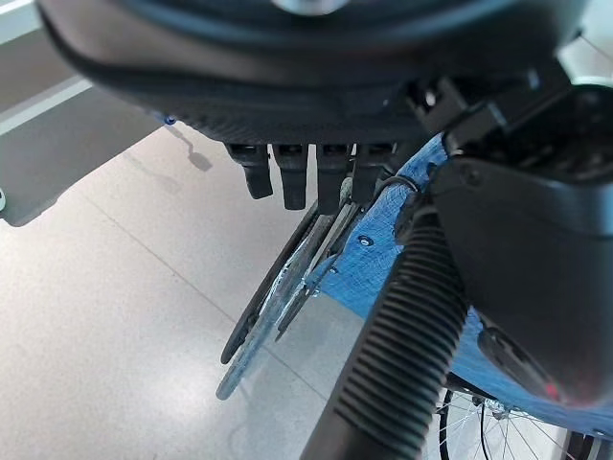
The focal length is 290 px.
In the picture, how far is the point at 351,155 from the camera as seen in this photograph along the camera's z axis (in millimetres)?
120

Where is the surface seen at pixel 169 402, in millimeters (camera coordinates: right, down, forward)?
(-321, 344, 614)

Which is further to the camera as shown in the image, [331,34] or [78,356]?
[78,356]

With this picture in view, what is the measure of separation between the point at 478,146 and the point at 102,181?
90.5 cm

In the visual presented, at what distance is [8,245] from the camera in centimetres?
63.6

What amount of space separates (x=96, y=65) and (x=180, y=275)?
0.73m

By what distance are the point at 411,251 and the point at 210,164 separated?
85.9 cm

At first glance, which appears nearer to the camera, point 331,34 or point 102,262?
point 331,34

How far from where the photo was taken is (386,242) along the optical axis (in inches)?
10.33

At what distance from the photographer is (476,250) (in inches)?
2.40

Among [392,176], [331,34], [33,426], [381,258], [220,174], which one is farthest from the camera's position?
[220,174]

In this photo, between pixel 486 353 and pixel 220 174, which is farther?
pixel 220 174

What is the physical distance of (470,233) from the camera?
0.06 meters

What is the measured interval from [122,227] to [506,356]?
833 mm

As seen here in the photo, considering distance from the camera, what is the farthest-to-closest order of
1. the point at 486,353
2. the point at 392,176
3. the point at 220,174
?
1. the point at 220,174
2. the point at 392,176
3. the point at 486,353

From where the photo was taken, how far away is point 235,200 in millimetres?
809

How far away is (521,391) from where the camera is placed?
0.44 metres

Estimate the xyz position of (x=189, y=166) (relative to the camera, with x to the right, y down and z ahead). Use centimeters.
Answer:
(-36.6, -20.5, 80.9)

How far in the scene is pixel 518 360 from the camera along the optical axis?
64 mm

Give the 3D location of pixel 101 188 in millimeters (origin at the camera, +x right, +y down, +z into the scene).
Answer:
(-551, -129, 728)

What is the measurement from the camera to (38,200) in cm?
67.6

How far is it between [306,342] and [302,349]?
0.02 m

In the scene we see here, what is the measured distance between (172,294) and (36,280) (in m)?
0.28
